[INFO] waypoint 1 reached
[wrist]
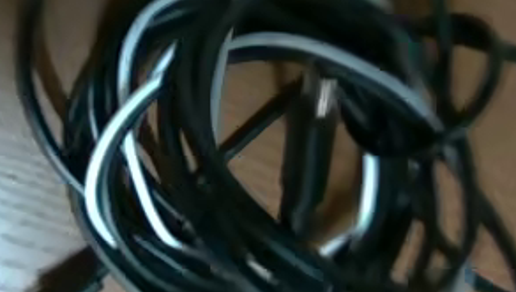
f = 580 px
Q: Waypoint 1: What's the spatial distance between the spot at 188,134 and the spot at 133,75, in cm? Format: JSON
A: {"result_cm": 2.6}
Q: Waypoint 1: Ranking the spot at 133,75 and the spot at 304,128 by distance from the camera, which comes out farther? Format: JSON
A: {"result": "spot at 304,128"}
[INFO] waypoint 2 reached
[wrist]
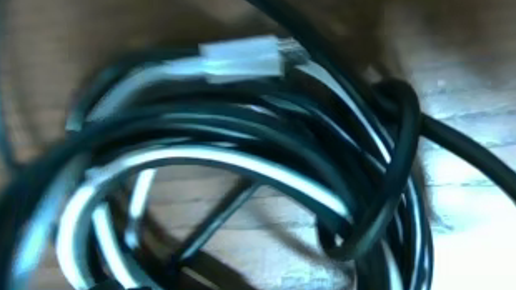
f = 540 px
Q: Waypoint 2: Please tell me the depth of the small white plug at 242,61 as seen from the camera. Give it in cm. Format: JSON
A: {"result_cm": 13.9}
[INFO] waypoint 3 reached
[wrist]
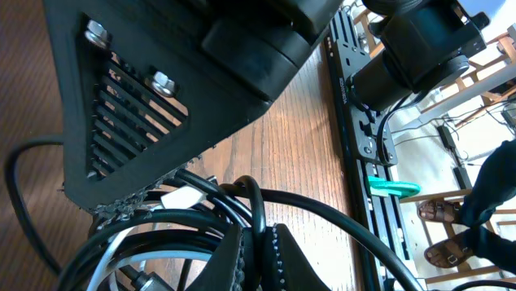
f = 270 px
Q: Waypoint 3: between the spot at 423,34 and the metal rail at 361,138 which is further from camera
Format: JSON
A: {"result": "metal rail at 361,138"}
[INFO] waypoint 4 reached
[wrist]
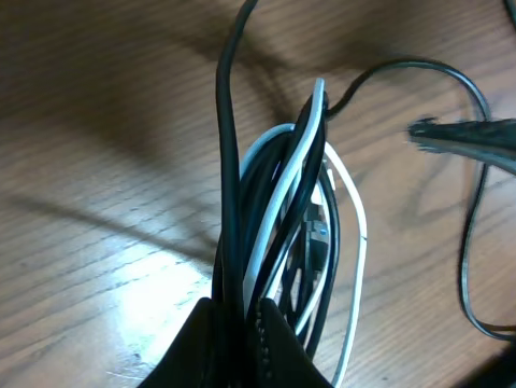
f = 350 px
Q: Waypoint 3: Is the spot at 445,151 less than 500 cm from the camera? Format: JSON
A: {"result": true}
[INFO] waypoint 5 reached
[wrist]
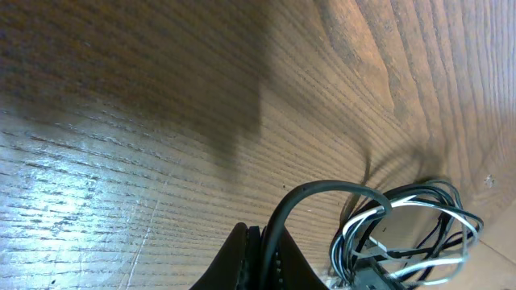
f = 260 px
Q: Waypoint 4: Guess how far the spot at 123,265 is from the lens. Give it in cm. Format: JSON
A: {"result_cm": 17.5}
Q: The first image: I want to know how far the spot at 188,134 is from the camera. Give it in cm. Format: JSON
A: {"result_cm": 14.1}
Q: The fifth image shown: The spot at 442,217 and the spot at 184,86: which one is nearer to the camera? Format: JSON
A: {"result": "spot at 184,86"}
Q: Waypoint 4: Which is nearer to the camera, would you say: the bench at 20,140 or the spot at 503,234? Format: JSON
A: {"result": "bench at 20,140"}
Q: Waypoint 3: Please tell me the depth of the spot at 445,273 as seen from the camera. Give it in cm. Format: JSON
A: {"result_cm": 131.6}
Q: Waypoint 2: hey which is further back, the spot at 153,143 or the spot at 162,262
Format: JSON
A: {"result": "spot at 162,262"}
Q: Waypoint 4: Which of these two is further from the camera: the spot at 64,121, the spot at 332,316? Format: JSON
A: {"result": "spot at 332,316"}
